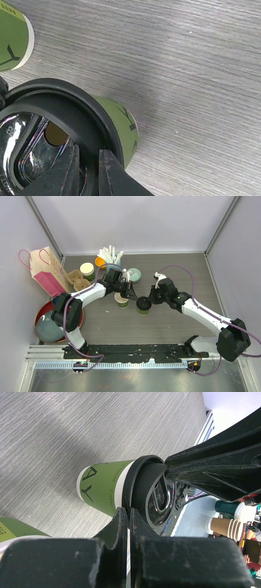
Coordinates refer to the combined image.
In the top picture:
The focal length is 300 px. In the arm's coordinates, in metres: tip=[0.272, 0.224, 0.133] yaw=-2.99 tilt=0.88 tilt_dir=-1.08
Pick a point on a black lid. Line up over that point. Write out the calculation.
Black lid: at (22, 149)
Where the gripper would land: (87, 158)
Error right in the image ≈ -0.037 m
Error up in the image ≈ 0.003 m
Image right, in the arm's axes = (cos(yaw), sin(yaw)) = (cos(-2.99), sin(-2.99)) = (-0.989, -0.151)
Image up, in the arm's axes = (-sin(yaw), cos(yaw)) = (0.151, -0.989)
Move = error right · image right + error up · image up = -0.037 · (-0.989, -0.151) + 0.003 · (0.151, -0.989) = (0.037, 0.003) m
Target = tip + move = (0.272, 0.224) + (0.037, 0.003) = (0.309, 0.227) m
Length of the move = √(0.037² + 0.003²) = 0.037 m
Lined up already (within 0.02 m)? 0.037 ≥ 0.02, so no
